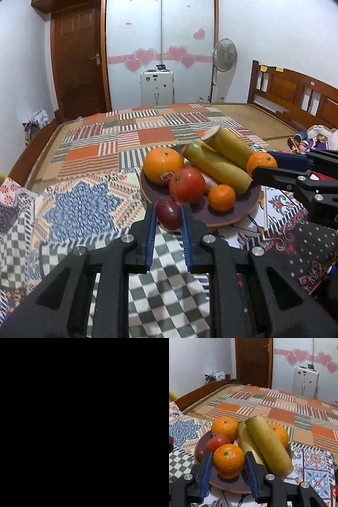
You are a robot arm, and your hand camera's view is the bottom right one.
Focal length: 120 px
- farther of the spot at pixel (170, 339) and the spot at pixel (212, 490): spot at pixel (170, 339)
- farther of the spot at pixel (214, 375) and the spot at pixel (253, 345): spot at pixel (253, 345)
- farther of the spot at pixel (246, 493) and the spot at pixel (181, 434): spot at pixel (181, 434)
